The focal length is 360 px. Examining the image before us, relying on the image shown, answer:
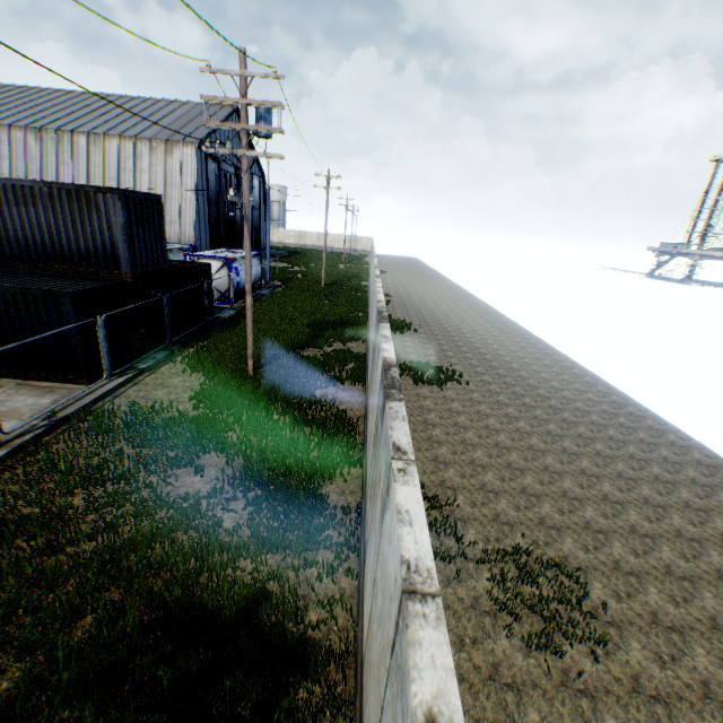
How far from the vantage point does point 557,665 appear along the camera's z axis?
17.1 ft

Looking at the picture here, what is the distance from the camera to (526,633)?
18.5ft

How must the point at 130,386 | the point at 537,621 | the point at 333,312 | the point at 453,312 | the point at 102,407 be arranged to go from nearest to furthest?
the point at 537,621 → the point at 102,407 → the point at 130,386 → the point at 333,312 → the point at 453,312

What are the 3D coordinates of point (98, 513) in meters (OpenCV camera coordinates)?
(-5.12, 2.96, 7.05)

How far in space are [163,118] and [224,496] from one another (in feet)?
146

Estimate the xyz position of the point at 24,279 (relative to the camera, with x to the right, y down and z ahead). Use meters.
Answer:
(-11.13, -2.70, 11.93)

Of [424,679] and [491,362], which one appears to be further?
[491,362]

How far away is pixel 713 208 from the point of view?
7606 centimetres

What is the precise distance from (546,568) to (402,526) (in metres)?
5.86

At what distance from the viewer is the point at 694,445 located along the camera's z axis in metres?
11.7

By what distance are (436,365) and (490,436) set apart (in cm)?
555

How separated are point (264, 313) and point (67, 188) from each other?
11.0 m

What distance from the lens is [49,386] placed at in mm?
11250

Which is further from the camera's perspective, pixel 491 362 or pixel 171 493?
pixel 491 362

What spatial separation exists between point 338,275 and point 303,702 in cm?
3981

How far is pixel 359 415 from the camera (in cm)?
1166

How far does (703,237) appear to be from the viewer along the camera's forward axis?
78.6 metres

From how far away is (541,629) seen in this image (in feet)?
18.1

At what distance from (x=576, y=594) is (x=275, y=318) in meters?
18.0

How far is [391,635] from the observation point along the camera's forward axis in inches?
89.2

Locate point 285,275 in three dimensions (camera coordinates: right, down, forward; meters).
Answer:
(-7.93, -8.99, 37.59)

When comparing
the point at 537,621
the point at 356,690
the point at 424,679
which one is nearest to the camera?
the point at 424,679

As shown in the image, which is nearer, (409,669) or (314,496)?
(409,669)
